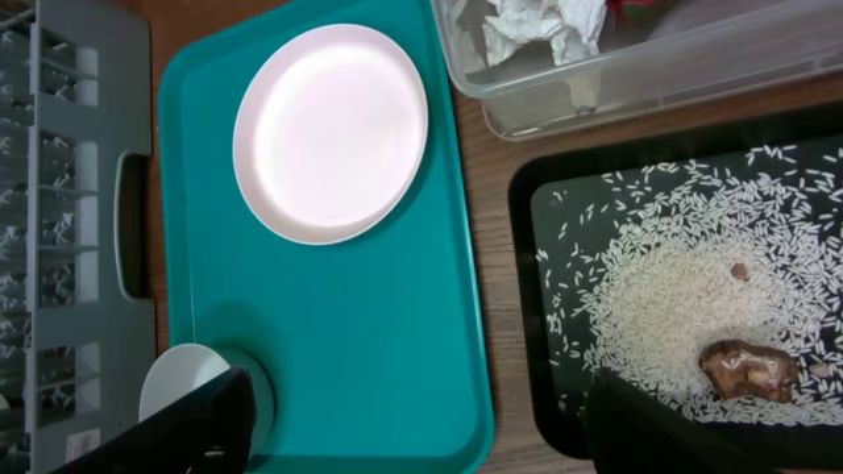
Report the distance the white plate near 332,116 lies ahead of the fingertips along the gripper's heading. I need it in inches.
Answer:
12.1 inches
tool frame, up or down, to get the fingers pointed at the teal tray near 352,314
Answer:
Down
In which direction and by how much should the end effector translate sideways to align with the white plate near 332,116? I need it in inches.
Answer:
Left by 3.0 inches
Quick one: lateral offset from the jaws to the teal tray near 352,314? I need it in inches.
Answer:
Left by 2.2 inches
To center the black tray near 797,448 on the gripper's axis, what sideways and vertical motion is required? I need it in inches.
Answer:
Right by 8.6 inches / down by 5.6 inches
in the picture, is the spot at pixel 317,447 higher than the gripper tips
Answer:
No
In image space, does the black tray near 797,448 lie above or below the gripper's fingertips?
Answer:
Below
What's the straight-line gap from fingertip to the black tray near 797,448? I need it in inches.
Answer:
11.0 inches
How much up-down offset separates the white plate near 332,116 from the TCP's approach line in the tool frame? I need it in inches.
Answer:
Up by 0.4 inches
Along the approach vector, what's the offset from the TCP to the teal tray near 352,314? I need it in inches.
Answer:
8.8 inches
